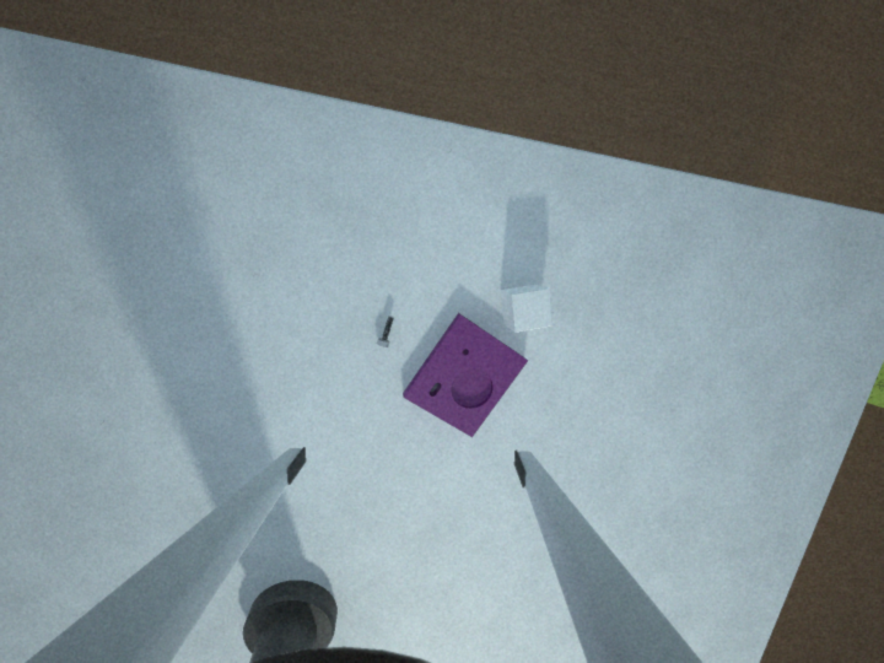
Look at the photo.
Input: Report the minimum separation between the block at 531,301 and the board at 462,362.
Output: 1.5 cm
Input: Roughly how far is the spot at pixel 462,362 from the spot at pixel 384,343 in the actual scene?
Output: 7.3 cm
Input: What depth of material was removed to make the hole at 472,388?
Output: 0.5 cm
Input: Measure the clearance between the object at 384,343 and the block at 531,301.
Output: 10.1 cm
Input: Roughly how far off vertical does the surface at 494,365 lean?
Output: 90°
